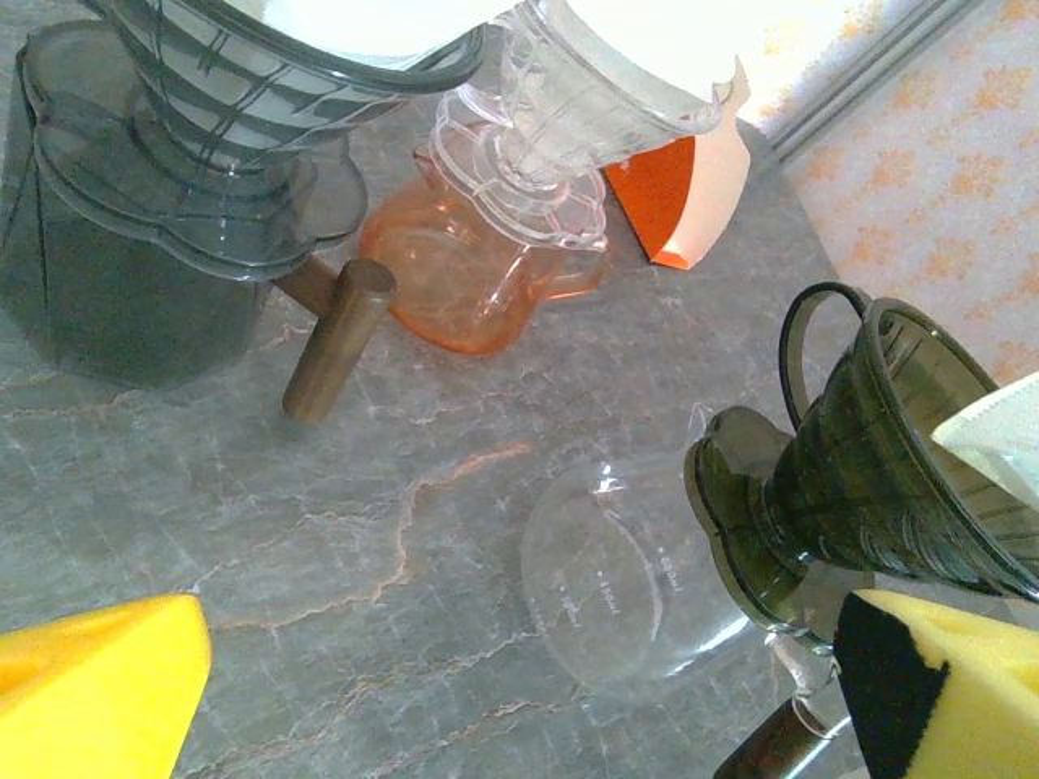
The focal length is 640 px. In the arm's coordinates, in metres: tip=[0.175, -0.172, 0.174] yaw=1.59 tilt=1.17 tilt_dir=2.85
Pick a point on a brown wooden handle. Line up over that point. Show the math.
Brown wooden handle: at (362, 291)
Going straight down, the gripper lands at: (228, 741)
Error right in the image ≈ -0.011 m (measured in the arm's xy plane; from this camera angle, the point appears right of the landing spot)
Error up in the image ≈ 0.122 m
Image right, in the arm's axes = (cos(yaw), sin(yaw)) = (cos(1.59), sin(1.59)) = (-0.019, 1.000)
Image up, in the arm's axes = (-sin(yaw), cos(yaw)) = (-1.000, -0.019)
Move = error right × image right + error up × image up = -0.011 × (-0.019, 1.000) + 0.122 × (-1.000, -0.019) = (-0.122, -0.013) m
Goal = tip + move = (0.175, -0.172) + (-0.122, -0.013) = (0.053, -0.185) m
Length of the move = √((-0.122)² + (-0.013)²) = 0.123 m
Lined up before the move (within 0.02 m)? 0.123 ≥ 0.02, so no
